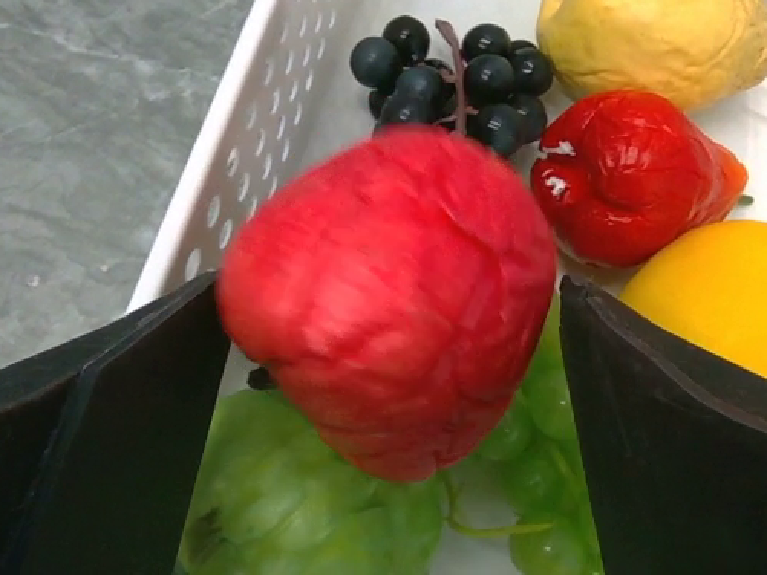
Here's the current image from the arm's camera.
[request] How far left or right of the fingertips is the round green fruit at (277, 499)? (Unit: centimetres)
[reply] Left by 2.4 centimetres.
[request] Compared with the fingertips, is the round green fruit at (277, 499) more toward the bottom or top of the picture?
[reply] Bottom.
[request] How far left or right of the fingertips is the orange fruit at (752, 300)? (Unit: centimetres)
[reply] Right by 10.2 centimetres.
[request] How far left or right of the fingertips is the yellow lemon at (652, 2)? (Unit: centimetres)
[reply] Right by 8.3 centimetres.
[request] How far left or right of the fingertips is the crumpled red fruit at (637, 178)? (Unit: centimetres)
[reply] Right by 7.3 centimetres.
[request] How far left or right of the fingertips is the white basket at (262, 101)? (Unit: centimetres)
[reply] Left by 3.8 centimetres.
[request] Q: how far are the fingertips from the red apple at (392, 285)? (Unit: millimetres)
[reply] 34 millimetres.
